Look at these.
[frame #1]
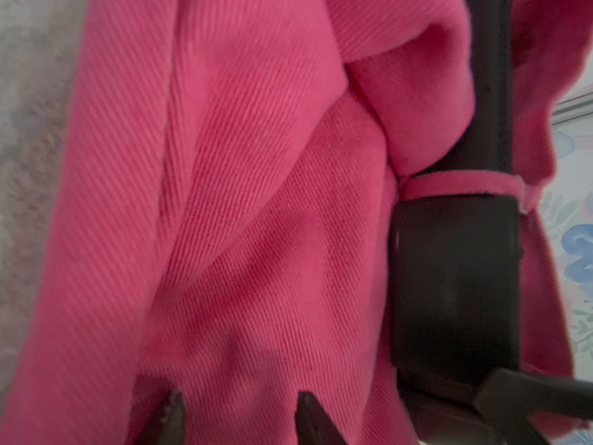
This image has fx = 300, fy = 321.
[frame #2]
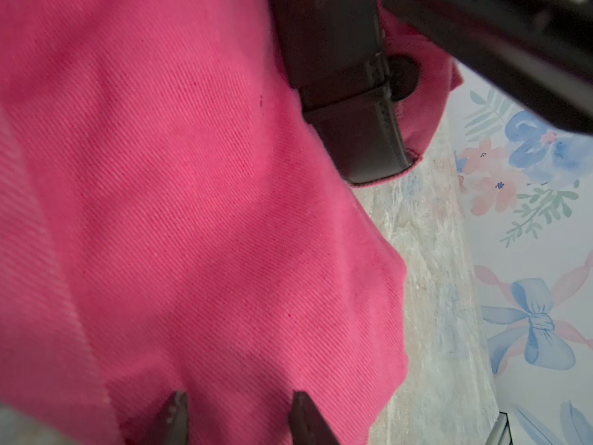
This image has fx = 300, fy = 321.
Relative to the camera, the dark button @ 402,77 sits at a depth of 15 centimeters.
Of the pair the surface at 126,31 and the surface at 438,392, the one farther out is the surface at 438,392.
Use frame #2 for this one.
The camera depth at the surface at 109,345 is 7 centimeters.
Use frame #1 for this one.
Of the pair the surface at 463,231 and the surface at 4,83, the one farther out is the surface at 463,231.
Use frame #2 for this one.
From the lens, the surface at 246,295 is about 10 centimeters away.
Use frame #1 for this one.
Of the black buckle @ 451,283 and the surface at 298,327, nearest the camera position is the surface at 298,327.
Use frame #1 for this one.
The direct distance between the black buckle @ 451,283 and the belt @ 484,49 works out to 9 centimeters.
